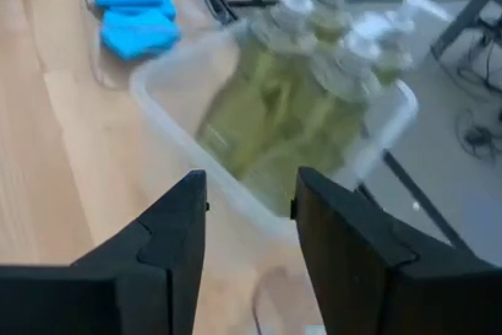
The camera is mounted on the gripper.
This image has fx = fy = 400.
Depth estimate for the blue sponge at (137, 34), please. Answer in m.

About 0.562 m.

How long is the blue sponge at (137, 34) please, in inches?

About 4.5 in.

